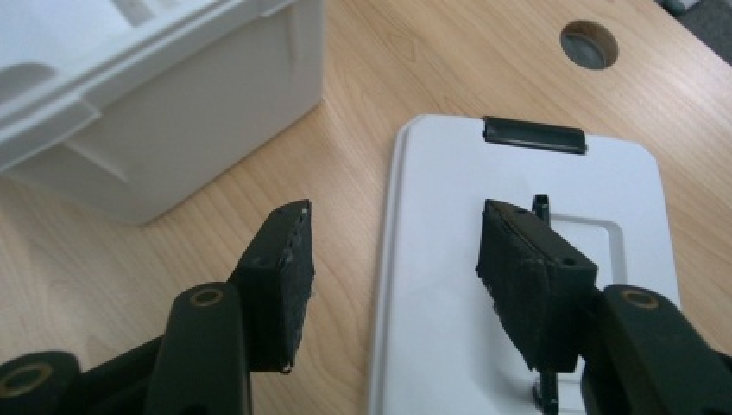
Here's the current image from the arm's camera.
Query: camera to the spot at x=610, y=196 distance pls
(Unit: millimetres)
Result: about 239 mm
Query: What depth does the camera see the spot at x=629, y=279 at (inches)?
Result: about 8.8 in
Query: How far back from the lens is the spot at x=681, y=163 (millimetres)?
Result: about 283 mm
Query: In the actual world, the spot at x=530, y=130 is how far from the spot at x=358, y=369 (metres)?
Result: about 0.188 m
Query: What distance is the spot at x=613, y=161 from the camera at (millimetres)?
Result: about 247 mm
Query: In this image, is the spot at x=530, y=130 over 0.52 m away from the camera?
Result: no
